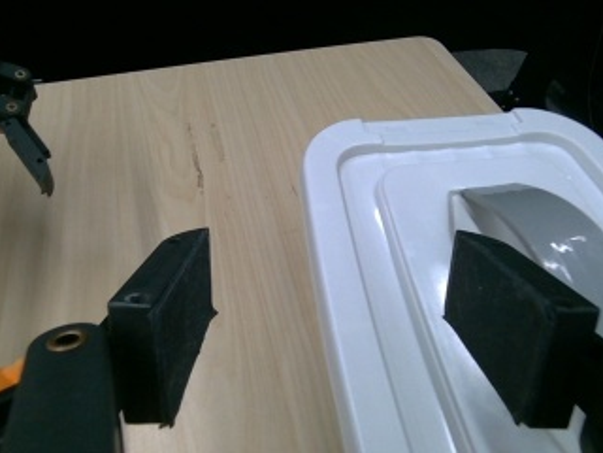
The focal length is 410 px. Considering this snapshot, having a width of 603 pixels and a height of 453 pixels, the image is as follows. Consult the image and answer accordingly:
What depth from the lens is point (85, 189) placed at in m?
0.363

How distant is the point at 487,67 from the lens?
167.4 centimetres

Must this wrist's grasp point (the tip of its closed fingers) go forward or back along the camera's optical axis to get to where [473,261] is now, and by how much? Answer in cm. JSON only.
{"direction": "back", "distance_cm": 2.2}

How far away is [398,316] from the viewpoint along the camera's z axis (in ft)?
0.535

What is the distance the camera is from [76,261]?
319 mm

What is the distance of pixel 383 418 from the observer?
13.6 centimetres

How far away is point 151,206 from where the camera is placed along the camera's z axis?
1.166ft

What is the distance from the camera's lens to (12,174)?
370 mm

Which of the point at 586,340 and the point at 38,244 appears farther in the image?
the point at 38,244

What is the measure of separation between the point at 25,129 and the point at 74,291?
5.28 inches

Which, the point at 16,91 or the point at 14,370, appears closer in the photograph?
the point at 14,370

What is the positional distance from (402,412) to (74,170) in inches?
14.21

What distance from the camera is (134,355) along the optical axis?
2.65 inches

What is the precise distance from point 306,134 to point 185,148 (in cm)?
12.2

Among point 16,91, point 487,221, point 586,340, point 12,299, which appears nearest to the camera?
point 586,340

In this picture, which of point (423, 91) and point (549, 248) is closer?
point (549, 248)

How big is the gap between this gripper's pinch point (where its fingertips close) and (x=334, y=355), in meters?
0.055

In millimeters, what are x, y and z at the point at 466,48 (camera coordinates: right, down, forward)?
(565, -613, 1417)

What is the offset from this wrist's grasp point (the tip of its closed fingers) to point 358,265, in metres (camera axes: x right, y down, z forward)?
(0.018, 0.010, 0.061)

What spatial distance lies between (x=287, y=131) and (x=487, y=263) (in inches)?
14.11

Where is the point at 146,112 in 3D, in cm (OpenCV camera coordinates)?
(-16.6, -12.2, 43.2)

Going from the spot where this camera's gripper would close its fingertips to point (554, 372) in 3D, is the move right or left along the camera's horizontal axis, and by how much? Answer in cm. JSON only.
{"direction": "right", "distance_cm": 3.7}

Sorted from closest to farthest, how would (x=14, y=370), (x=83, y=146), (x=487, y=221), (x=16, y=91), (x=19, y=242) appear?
(x=487, y=221) < (x=14, y=370) < (x=16, y=91) < (x=19, y=242) < (x=83, y=146)

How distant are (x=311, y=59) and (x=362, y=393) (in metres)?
0.452

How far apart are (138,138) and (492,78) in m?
1.602

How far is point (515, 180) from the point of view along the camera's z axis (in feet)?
0.695

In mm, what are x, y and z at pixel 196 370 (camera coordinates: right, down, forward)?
(-70, 97, 273)
